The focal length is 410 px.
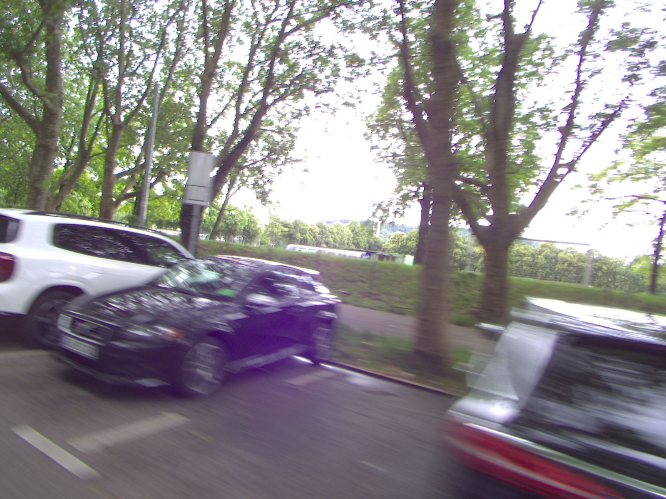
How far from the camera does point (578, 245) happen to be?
19.1 m

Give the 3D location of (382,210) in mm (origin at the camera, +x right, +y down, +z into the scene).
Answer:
(4245, -3233, 35932)

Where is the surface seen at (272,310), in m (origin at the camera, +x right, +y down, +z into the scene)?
(-0.74, 0.71, 4.97)

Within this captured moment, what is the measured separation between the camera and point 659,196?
83.0ft

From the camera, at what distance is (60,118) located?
13.5m

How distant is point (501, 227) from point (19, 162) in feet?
161

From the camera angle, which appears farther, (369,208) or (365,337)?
(369,208)

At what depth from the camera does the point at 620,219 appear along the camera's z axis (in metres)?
26.3

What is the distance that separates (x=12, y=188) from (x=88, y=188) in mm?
7527

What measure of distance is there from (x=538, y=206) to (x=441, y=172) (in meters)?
6.97

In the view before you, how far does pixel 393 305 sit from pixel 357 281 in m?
4.93

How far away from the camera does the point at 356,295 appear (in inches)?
618

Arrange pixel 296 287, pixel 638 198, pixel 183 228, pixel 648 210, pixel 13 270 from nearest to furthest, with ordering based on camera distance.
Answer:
pixel 13 270, pixel 296 287, pixel 183 228, pixel 638 198, pixel 648 210

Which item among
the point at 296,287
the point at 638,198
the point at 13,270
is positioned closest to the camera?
the point at 13,270

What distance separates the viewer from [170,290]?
4686mm

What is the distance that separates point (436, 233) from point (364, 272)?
13.3 m

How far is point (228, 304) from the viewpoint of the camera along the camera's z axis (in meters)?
4.64

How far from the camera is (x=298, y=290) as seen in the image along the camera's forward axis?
590cm

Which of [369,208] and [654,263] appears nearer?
[654,263]

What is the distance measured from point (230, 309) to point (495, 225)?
10.3 meters

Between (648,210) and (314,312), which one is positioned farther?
(648,210)

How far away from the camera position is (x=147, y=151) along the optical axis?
2519 centimetres

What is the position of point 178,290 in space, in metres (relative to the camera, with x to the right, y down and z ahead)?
(-1.80, 0.46, 4.69)
